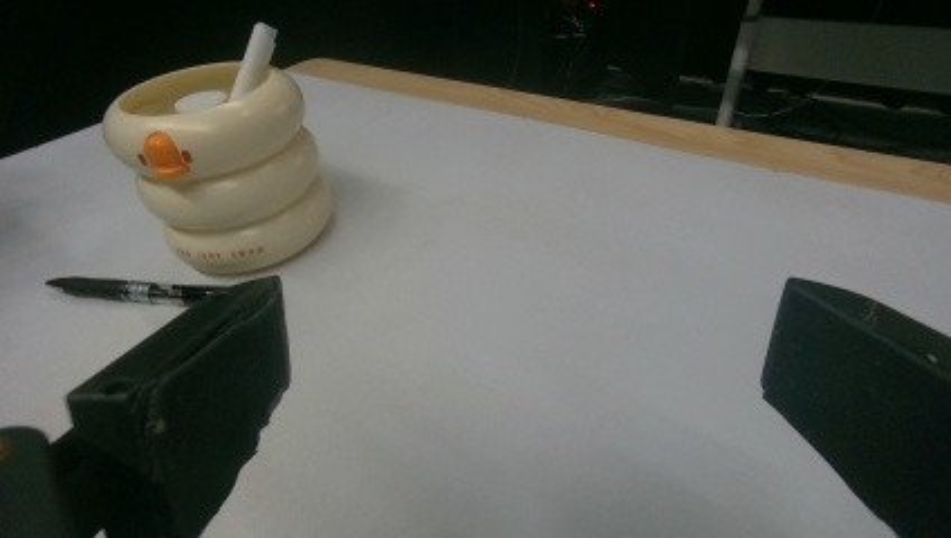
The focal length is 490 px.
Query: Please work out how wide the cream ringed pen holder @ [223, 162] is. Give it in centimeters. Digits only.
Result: 9.5
